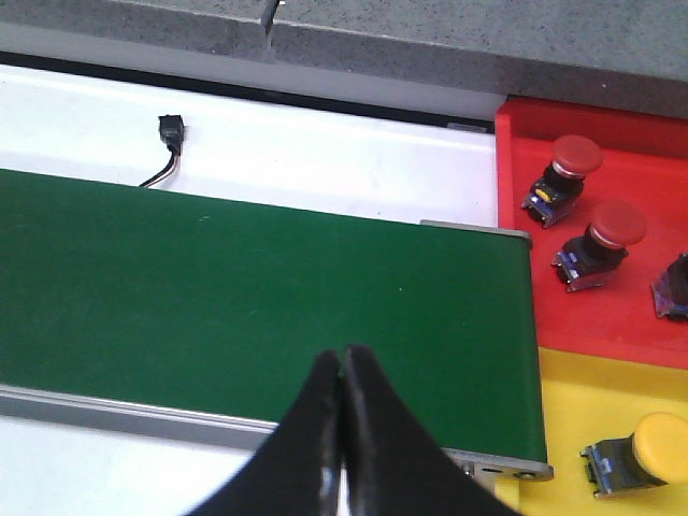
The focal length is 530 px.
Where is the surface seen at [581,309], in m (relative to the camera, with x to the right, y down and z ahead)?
(0.187, 0.049, 0.414)

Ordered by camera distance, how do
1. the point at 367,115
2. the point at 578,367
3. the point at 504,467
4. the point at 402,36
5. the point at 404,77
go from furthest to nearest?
the point at 367,115, the point at 404,77, the point at 402,36, the point at 578,367, the point at 504,467

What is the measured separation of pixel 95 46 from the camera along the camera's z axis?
0.513m

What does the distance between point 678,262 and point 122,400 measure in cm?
38.9

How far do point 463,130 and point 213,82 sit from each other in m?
0.256

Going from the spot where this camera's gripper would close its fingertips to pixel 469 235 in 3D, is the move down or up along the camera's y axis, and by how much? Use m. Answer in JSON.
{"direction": "up", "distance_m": 0.039}

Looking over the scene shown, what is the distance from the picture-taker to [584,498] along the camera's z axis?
1.112 ft

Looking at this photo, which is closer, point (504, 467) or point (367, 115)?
point (504, 467)

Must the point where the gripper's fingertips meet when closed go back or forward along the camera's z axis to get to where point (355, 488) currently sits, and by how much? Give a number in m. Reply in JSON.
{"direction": "back", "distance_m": 0.038}

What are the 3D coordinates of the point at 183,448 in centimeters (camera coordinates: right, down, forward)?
(-10.3, 13.3, 34.9)

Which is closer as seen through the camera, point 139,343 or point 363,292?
point 139,343

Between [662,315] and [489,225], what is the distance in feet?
0.479

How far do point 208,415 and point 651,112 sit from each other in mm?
435

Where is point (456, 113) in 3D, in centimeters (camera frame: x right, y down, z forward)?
(11.3, -12.8, 51.6)

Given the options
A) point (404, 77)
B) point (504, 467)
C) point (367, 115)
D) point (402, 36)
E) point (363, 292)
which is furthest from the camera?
point (367, 115)

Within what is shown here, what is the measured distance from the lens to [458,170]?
49.4cm

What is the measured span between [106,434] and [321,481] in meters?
0.336

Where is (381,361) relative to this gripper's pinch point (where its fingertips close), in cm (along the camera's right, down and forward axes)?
(2.1, 3.7, 19.9)

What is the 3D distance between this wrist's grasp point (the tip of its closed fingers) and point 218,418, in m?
0.202

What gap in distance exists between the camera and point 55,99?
0.520 metres

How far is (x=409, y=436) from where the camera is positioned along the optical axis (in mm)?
78

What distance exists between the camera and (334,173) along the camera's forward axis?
0.485 metres

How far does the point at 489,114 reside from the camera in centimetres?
50.9

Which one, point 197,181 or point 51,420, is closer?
point 51,420

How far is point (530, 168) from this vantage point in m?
0.495

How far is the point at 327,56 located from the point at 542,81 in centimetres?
18.6

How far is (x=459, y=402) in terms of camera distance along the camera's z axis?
304 millimetres
